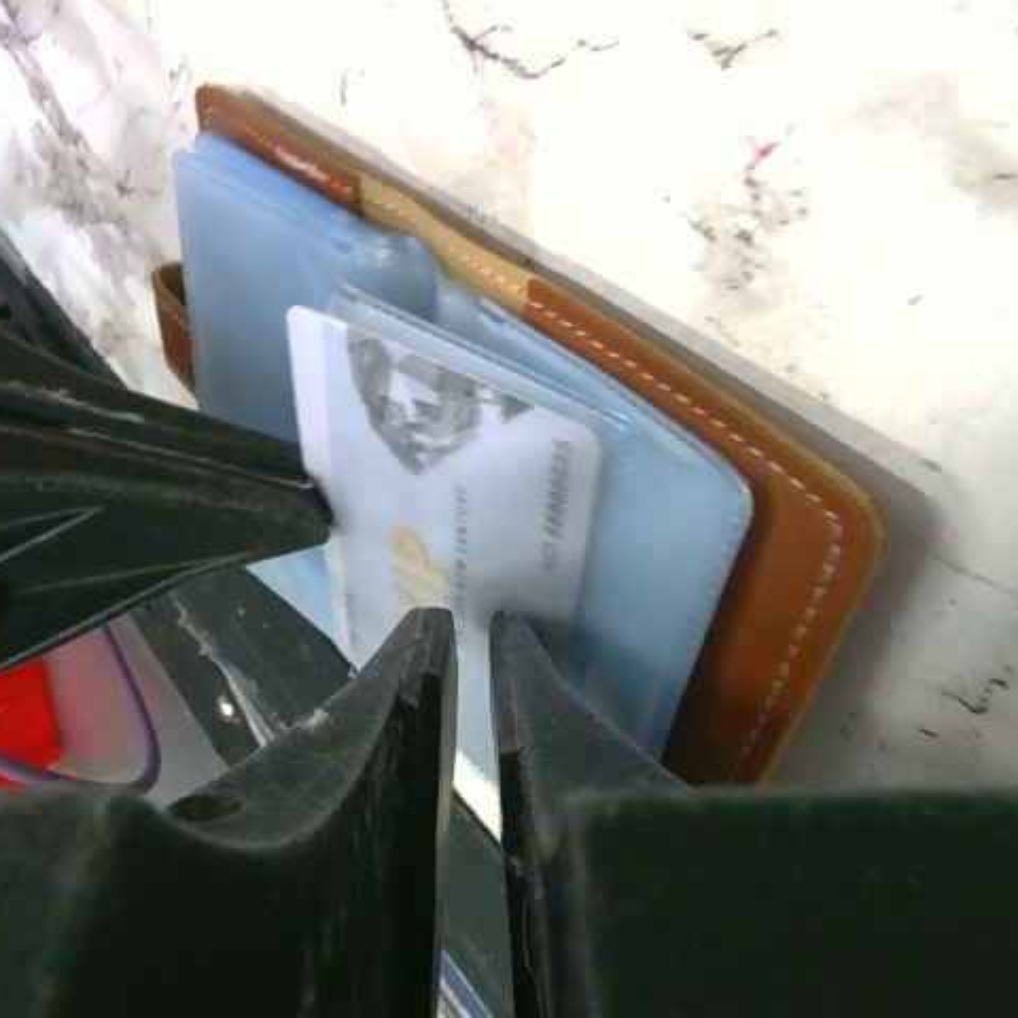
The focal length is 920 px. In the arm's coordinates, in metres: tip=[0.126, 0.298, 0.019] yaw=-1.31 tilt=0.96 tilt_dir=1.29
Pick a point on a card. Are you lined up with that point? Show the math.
Card: pixel (450, 499)
Where the gripper would land, going straight down: (483, 627)
Error right in the image ≈ -0.005 m
Error up in the image ≈ 0.022 m
Image right, in the arm's axes = (cos(yaw), sin(yaw)) = (cos(-1.31), sin(-1.31)) = (0.258, -0.966)
Image up, in the arm's axes = (-sin(yaw), cos(yaw)) = (0.966, 0.258)
Move = error right × image right + error up × image up = -0.005 × (0.258, -0.966) + 0.022 × (0.966, 0.258) = (0.020, 0.011) m
Goal = tip + move = (0.126, 0.298) + (0.020, 0.011) = (0.146, 0.309) m
Distance to move = √(0.020² + 0.011²) = 0.023 m
Lined up (within 0.02 m)? 0.023 ≥ 0.02, so no
